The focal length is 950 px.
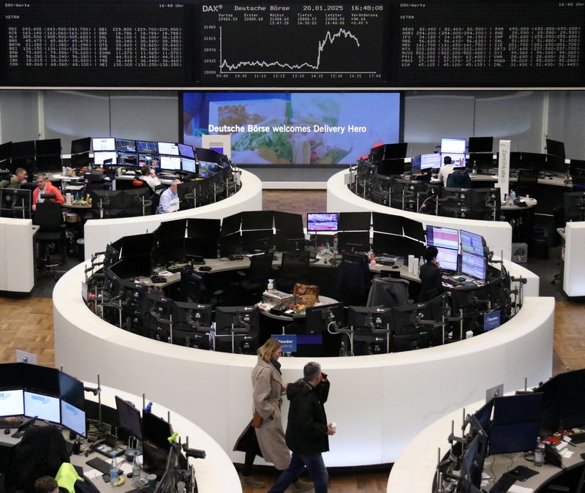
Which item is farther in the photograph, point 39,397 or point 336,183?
point 336,183

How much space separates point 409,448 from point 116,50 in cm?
1217

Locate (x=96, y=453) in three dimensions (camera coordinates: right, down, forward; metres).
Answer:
(-1.27, 1.34, 6.18)

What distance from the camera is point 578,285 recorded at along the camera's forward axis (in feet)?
37.7

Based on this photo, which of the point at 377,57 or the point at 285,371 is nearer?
the point at 285,371

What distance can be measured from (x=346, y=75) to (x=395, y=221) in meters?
6.30

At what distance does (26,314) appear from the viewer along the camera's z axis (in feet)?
36.0

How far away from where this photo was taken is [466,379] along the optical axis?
7457 millimetres

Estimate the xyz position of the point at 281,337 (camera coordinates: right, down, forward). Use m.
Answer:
(-0.08, 0.71, 7.42)

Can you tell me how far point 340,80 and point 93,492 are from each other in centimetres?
1217

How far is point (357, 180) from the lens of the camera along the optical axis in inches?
539

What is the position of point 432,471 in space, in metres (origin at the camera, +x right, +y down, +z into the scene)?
(0.83, 1.33, 5.62)

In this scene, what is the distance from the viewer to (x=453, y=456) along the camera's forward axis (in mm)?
5727

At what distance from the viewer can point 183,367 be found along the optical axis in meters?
7.25

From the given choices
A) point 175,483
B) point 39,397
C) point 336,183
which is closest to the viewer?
point 175,483

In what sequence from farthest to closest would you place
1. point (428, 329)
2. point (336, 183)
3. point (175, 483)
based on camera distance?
point (336, 183) → point (428, 329) → point (175, 483)

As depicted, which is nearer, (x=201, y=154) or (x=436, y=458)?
(x=436, y=458)

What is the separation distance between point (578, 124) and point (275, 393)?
12563 millimetres

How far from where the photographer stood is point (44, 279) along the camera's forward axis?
40.5 feet

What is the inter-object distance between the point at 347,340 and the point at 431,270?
1509 millimetres

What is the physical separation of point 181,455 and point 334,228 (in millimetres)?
5727

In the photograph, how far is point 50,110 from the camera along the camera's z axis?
18156mm

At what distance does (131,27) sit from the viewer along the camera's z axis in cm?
1634
